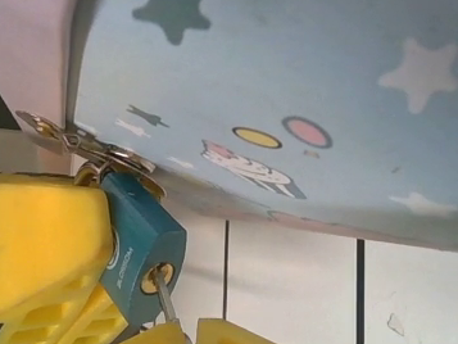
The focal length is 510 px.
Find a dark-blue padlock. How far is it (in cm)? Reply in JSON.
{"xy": [150, 240], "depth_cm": 10.1}
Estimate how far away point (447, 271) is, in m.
0.153
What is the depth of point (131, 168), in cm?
11.2
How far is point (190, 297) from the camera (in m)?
0.311
